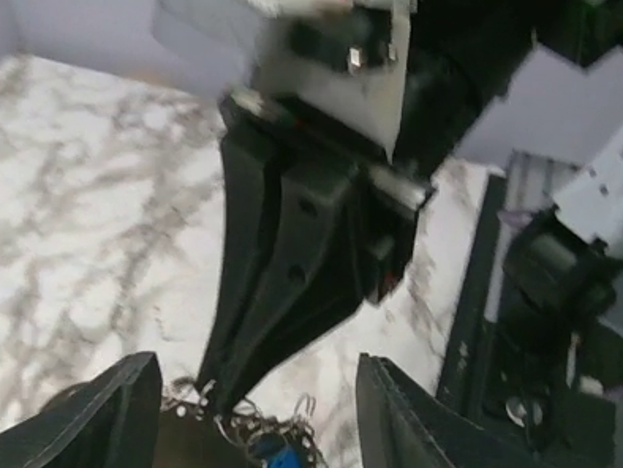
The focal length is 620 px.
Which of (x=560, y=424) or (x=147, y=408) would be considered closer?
(x=147, y=408)

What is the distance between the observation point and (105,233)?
2.189 feet

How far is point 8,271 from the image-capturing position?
617 millimetres

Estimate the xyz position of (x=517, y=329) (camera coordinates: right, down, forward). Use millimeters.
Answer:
(189, 89, 572)

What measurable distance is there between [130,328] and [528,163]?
53.9 cm

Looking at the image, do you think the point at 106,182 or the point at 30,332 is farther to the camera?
the point at 106,182

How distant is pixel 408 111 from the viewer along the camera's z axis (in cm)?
23.4

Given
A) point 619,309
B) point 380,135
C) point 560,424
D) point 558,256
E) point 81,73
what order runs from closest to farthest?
point 380,135
point 558,256
point 560,424
point 619,309
point 81,73

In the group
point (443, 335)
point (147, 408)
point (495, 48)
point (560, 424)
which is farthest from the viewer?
point (443, 335)

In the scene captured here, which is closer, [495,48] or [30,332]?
[495,48]

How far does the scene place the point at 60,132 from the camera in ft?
2.620

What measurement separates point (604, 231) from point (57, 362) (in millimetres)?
470

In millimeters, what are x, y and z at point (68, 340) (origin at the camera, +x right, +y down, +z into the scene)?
(-226, 99, 560)

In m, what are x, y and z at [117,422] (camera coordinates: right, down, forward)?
(-0.037, 0.036, 0.114)

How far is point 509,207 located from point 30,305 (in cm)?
54.4

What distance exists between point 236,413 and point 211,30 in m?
0.171

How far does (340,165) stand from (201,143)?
62.5cm

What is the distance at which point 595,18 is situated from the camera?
0.253m

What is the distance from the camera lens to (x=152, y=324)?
58.3cm

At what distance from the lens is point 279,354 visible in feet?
0.843

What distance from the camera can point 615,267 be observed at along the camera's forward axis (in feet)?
1.623

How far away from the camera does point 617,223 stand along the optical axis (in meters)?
0.473

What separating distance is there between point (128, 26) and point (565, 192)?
651mm
